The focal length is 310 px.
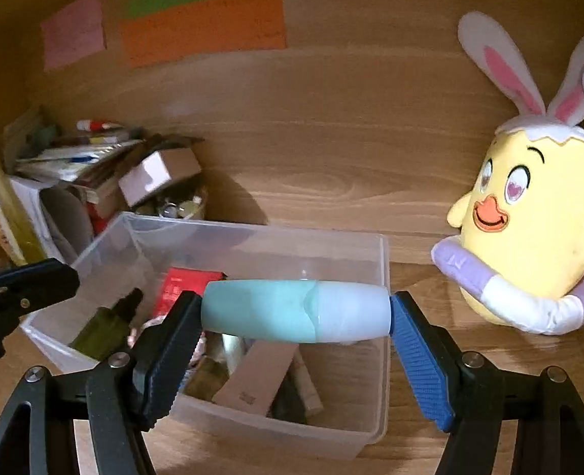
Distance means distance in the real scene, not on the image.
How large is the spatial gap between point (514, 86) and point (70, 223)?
18.22 inches

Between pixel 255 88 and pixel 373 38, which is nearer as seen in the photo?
pixel 373 38

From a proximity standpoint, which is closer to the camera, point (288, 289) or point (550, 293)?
point (288, 289)

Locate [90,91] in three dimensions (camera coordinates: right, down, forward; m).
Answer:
(-0.279, -0.194, 0.329)

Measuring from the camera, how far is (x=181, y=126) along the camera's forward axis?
0.335 metres

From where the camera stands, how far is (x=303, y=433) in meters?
0.126

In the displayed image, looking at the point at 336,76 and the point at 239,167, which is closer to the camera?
the point at 336,76

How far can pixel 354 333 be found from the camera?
10.5 centimetres

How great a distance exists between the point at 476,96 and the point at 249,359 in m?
0.302

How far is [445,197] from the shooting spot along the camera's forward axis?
1.031 ft

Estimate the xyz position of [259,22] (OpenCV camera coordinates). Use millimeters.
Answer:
(-33, -207, 249)

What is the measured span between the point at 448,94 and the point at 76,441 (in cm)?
44.8

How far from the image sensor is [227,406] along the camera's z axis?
0.534 feet

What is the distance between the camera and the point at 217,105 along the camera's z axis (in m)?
0.313

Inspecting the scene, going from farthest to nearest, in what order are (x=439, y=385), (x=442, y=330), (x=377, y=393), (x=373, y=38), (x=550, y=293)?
1. (x=373, y=38)
2. (x=550, y=293)
3. (x=377, y=393)
4. (x=442, y=330)
5. (x=439, y=385)

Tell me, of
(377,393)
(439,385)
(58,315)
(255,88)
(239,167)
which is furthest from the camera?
(239,167)

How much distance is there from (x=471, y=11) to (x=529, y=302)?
25.0 cm

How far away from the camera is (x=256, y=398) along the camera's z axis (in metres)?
0.173

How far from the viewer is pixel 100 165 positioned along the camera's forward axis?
28.3 centimetres

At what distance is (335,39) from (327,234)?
0.592 ft

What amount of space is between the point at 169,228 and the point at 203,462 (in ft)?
0.668

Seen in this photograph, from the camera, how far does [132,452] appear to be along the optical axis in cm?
4.6

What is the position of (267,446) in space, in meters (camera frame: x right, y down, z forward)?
(-0.016, 0.142, 0.177)
